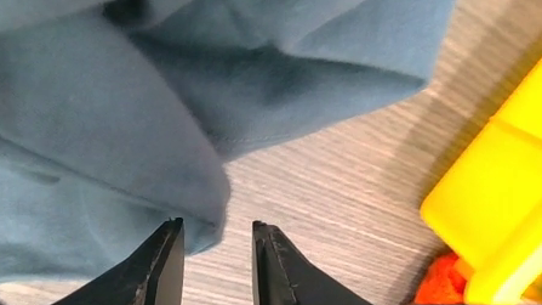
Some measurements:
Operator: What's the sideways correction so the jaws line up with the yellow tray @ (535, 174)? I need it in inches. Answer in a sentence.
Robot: To be in line with the yellow tray, the fingertips should slide 4.4 inches right.
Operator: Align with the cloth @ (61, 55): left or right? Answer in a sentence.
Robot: To center on the cloth @ (61, 55), the arm must translate left.
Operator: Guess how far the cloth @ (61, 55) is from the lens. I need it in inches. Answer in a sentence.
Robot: Looking through the camera, the cloth @ (61, 55) is about 3.6 inches away.
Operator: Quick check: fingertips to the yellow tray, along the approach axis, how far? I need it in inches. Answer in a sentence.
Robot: In the gripper's forward direction, the gap from the tips to the yellow tray measures 1.0 inches.
